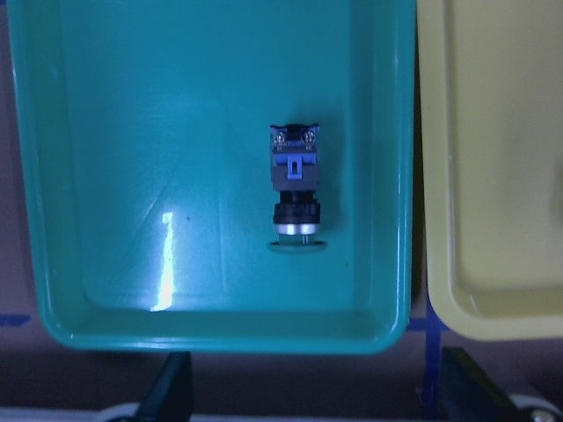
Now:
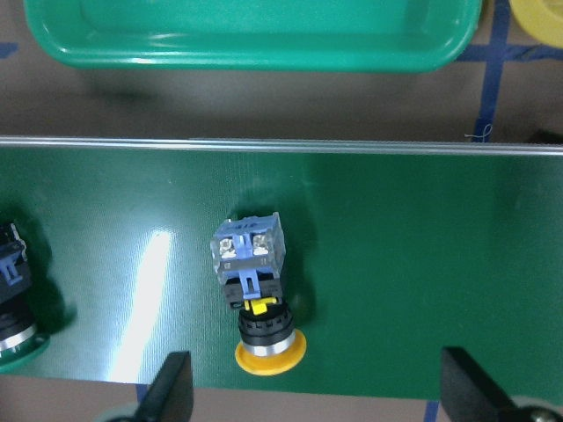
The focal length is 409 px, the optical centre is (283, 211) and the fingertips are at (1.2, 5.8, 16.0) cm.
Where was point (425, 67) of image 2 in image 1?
[366, 352]
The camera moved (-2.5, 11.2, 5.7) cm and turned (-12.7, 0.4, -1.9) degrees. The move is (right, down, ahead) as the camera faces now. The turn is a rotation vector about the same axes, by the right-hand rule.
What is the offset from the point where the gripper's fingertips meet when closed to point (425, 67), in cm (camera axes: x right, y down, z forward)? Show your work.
Match in image 1: (366, 352)
Lens distortion: small
Without the rotation = (366, 352) rotated by (12.7, -0.4, 1.9) degrees = (356, 259)
Shift in y = 259 − 67 = 192 px
Pixels from centre = 259 − 211 = 48 px
Depth = (focal length × move down − pixels from centre × move ahead) ÷ shift = (409 × 11.2 − 48 × 5.7) ÷ 192 = (4580.8 − 273.6) ÷ 192 = 4307.2 ÷ 192 = 22.4 cm
Right of the camera = (x − centre x) × depth ÷ focal length = (425 − 283) × 22.4 ÷ 409 = 7.8 cm
Down from the camera = (y − centre y) × depth ÷ focal length = (67 − 211) × 22.4 ÷ 409 = -7.9 cm
From the fingertips = (right, down, depth) − fingertips = (7.8, -7.9, 22.4) − (1.2, 5.8, 16.0) = (6.6, -13.7, 6.4) cm
Between the fingers? no
